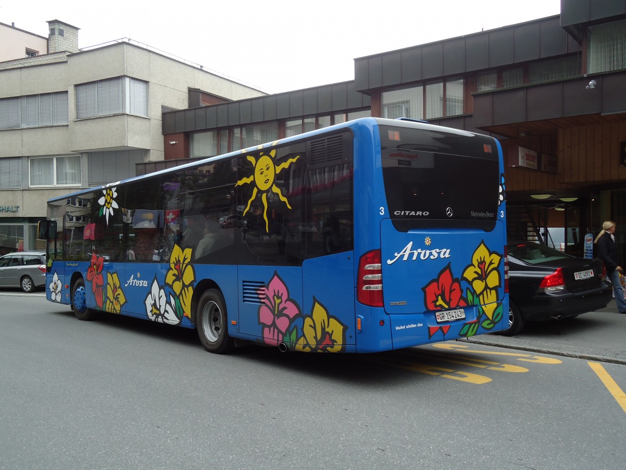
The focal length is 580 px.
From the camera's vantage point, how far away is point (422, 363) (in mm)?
7398

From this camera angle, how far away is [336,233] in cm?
622

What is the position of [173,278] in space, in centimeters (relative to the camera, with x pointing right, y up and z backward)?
(-220, -69, -921)

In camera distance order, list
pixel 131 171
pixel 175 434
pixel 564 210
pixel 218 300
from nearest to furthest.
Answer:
1. pixel 175 434
2. pixel 218 300
3. pixel 564 210
4. pixel 131 171

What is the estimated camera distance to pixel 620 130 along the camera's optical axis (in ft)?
47.0

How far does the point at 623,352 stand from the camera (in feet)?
25.5

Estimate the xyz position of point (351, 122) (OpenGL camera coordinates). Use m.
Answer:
(0.41, 1.18, -6.17)

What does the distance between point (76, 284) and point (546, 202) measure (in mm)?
14664

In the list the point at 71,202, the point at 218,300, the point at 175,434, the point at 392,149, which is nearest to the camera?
the point at 175,434

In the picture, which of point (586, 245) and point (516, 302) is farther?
point (586, 245)

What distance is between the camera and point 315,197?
6.48 m

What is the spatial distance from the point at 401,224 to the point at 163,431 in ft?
10.1

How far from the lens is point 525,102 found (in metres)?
12.8

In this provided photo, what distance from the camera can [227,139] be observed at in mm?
26938

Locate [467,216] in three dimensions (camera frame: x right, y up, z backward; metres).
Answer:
(1.80, 0.22, -6.80)

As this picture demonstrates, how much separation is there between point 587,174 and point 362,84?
7608 millimetres

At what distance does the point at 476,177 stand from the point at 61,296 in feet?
33.8

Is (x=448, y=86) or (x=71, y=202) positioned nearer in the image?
(x=71, y=202)

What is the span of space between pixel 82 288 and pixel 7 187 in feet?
74.7

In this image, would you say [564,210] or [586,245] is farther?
[564,210]

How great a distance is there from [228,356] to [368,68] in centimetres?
1333

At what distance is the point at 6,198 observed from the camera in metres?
31.6

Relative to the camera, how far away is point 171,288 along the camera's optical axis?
924 centimetres
